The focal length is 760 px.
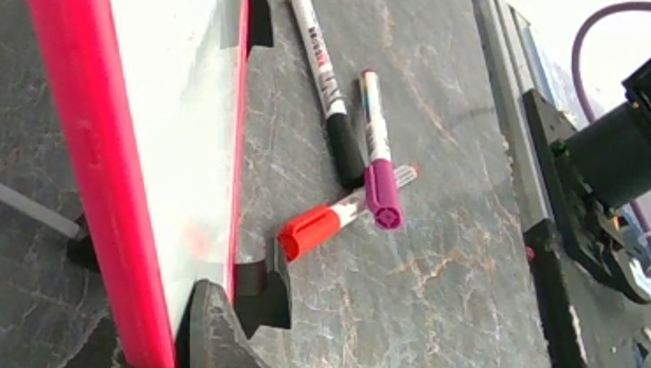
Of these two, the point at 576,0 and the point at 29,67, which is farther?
the point at 576,0

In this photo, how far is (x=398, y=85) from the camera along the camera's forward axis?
490 millimetres

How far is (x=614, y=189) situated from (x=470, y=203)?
16.8 centimetres

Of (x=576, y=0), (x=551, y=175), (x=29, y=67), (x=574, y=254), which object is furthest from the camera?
(x=576, y=0)

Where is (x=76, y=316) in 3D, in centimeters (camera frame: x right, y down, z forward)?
(-7.0, 3.7, 20.4)

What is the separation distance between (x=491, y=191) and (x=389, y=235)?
6.00 inches

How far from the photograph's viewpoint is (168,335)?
0.321 feet

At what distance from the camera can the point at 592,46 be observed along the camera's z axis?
894 millimetres

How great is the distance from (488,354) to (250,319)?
0.17 meters

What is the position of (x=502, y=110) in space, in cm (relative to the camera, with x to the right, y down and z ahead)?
(13.8, -5.9, 65.8)

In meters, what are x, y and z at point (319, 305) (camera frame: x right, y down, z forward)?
(-0.004, 0.046, 0.294)

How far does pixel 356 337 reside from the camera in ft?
0.99

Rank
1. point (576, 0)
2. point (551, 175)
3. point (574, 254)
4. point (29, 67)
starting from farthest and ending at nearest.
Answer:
point (576, 0), point (551, 175), point (574, 254), point (29, 67)

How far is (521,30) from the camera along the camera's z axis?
826 mm

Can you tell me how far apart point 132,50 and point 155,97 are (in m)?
0.01

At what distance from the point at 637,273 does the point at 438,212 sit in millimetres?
234

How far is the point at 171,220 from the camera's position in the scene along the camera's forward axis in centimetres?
10.3

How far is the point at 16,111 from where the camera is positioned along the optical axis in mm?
231

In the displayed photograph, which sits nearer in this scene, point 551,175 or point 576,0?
point 551,175

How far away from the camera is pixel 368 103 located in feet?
1.34

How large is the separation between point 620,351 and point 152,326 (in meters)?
0.46

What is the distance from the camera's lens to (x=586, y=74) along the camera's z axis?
0.91m
